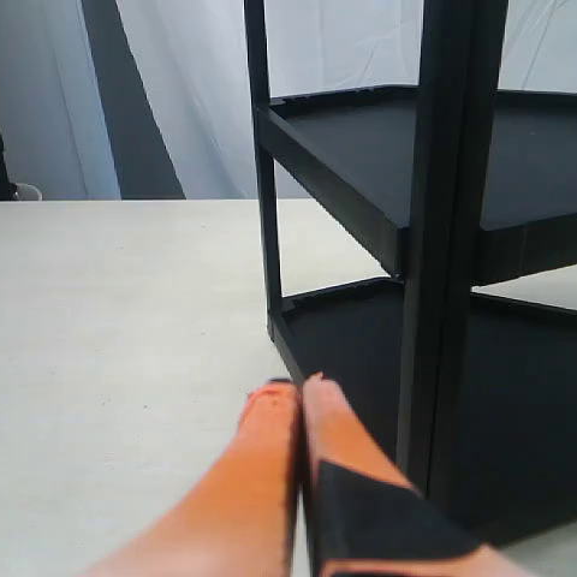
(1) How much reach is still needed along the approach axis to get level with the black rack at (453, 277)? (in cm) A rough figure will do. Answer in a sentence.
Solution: It's 9 cm.
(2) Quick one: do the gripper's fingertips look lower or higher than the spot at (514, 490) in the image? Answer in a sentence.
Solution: The gripper's fingertips are higher in the image.
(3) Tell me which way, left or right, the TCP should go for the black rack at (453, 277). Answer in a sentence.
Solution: I'm going with right.
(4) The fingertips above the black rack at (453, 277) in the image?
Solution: No.
